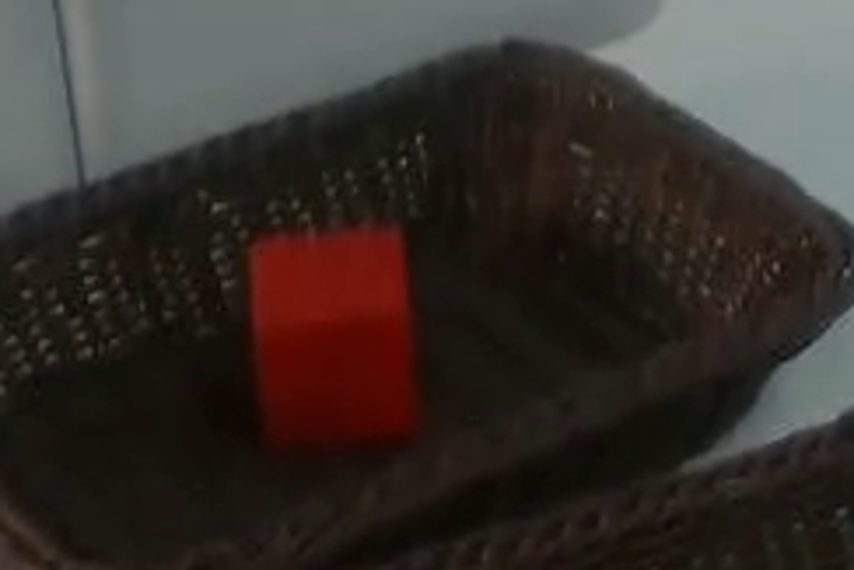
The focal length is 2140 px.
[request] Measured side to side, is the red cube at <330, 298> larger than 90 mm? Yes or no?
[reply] no
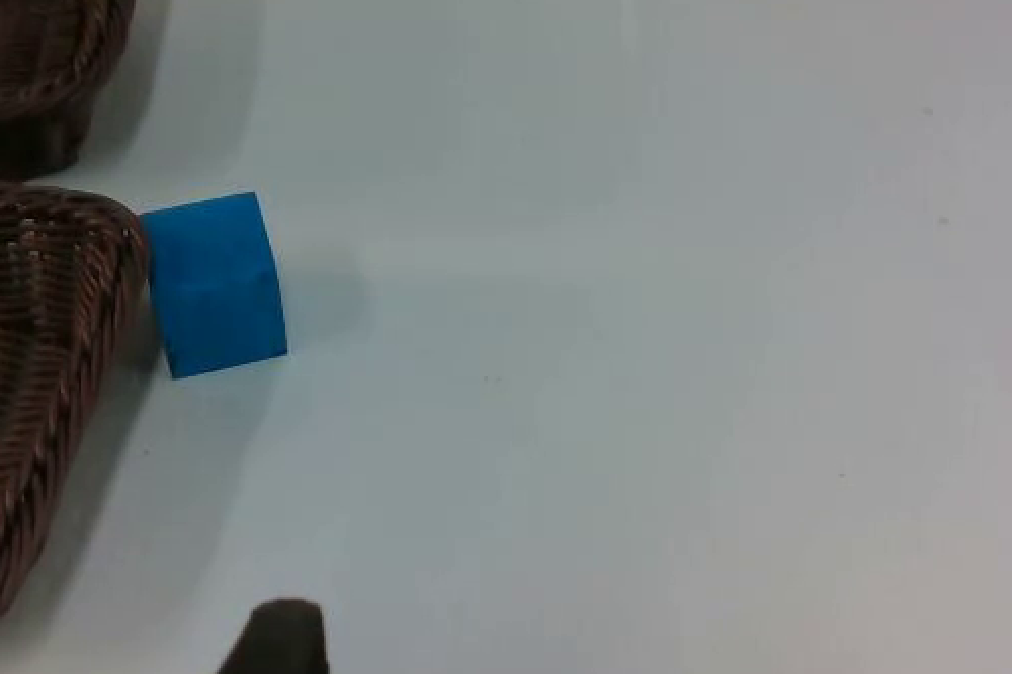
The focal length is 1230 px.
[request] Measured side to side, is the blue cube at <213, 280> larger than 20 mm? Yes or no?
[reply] yes
